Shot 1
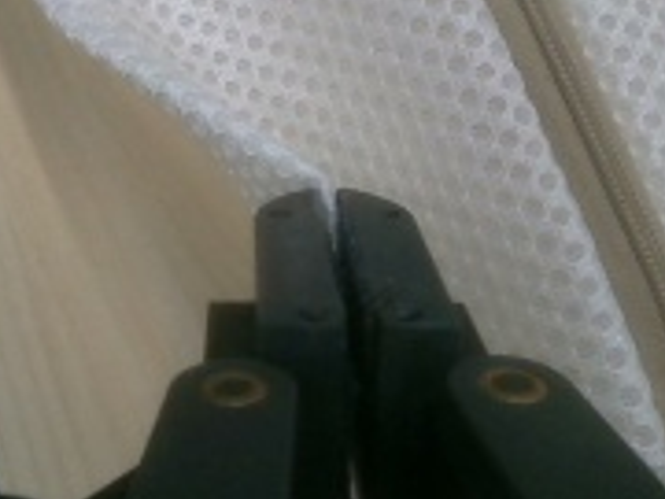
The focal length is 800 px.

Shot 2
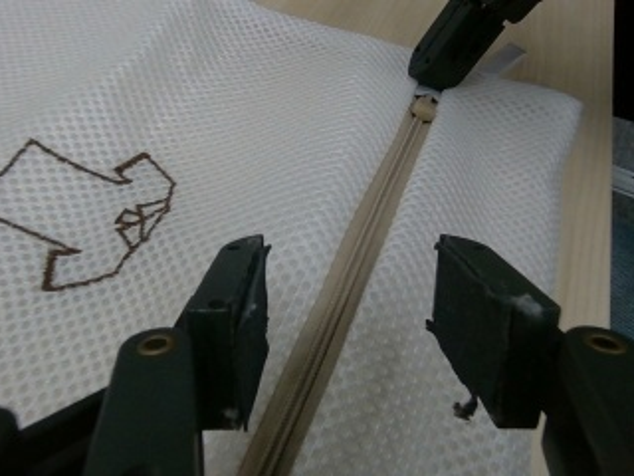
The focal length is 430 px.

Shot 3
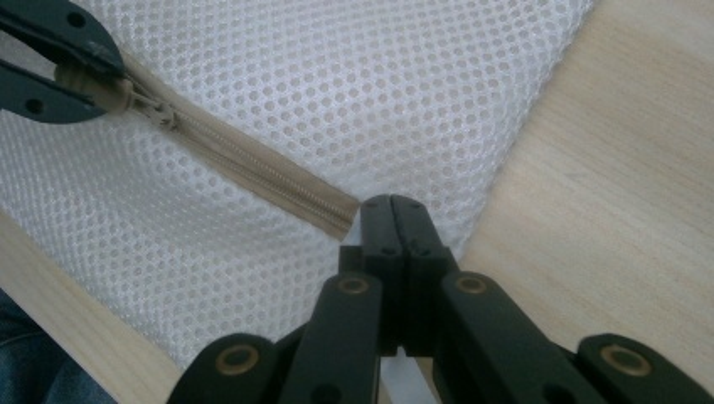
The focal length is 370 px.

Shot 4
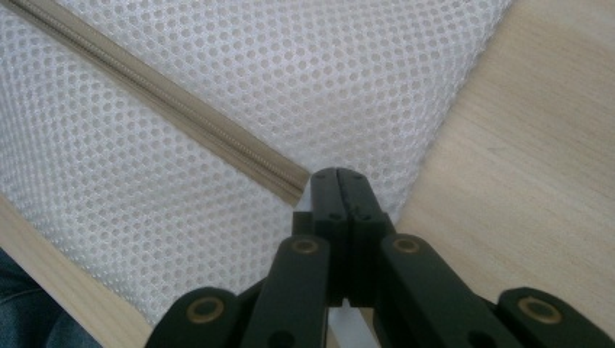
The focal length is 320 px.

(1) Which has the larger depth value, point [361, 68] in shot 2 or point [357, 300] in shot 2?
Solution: point [361, 68] in shot 2
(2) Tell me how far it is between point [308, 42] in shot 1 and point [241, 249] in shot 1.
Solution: 3.7 cm
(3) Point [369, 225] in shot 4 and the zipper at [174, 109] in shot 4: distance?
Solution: 8.8 cm
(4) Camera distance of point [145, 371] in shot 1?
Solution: 13.9 cm
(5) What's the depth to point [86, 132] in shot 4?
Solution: 11.8 cm
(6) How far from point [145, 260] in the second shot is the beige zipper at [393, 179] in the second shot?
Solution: 10.0 cm
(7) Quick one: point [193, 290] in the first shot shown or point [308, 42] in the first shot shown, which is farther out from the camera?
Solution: point [193, 290] in the first shot shown
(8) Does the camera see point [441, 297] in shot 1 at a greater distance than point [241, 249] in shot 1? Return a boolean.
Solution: false
